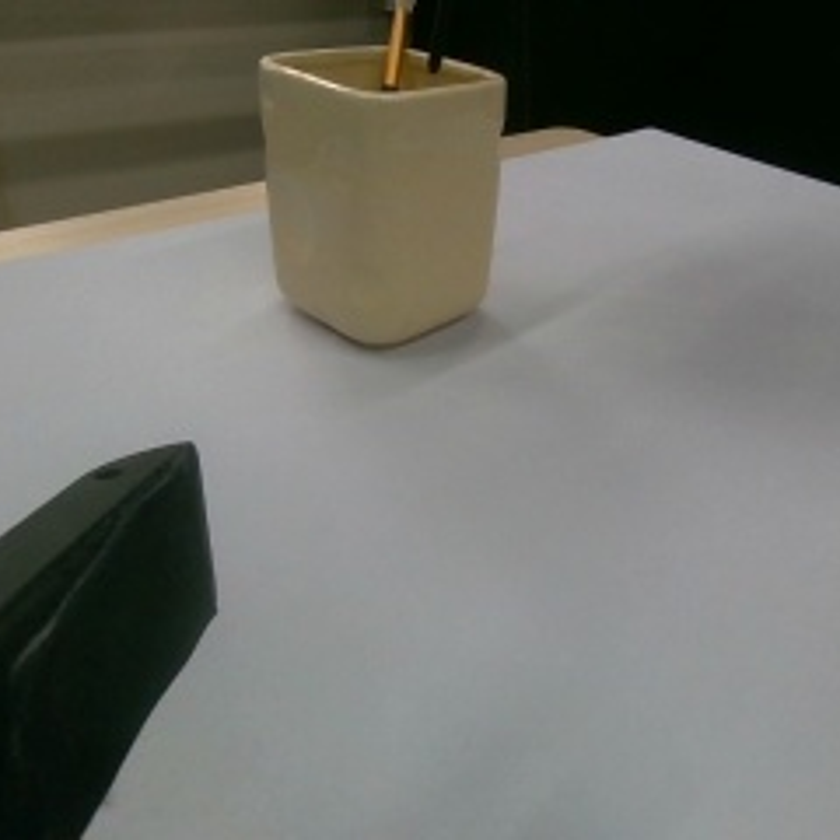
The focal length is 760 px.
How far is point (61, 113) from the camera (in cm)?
132.2
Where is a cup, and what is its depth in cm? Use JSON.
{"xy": [379, 155], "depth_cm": 28.3}
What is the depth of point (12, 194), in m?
1.322
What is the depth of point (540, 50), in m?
1.437
